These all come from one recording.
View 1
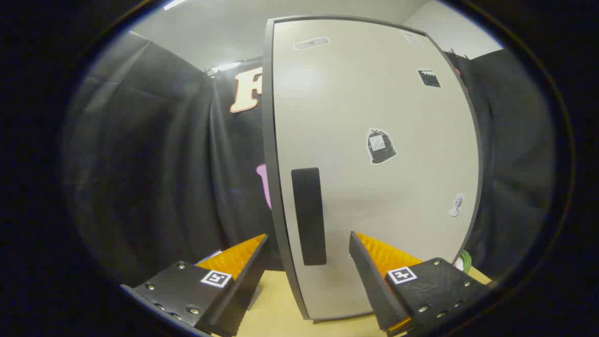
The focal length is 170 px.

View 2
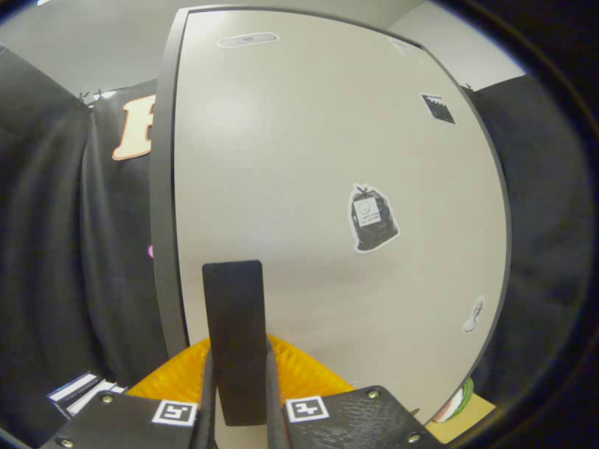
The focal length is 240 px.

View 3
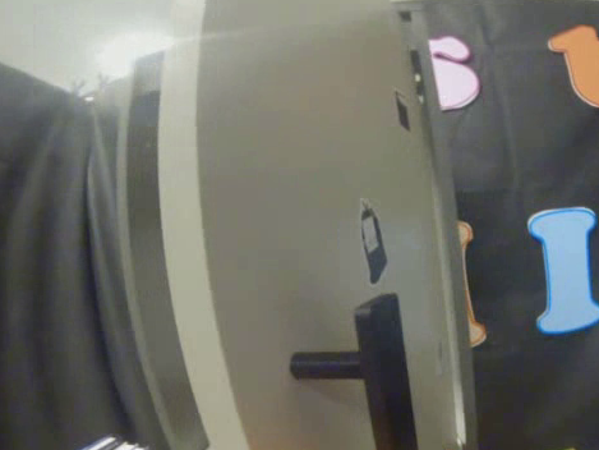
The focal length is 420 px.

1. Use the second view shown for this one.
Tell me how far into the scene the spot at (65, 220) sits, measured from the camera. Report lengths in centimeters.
48.5 centimetres
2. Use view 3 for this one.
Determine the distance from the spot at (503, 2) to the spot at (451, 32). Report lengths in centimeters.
17.8 centimetres
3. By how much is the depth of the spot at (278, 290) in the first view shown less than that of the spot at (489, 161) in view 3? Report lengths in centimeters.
29.1 centimetres
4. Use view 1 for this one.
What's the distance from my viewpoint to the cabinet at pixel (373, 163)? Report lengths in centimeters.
20.0 centimetres
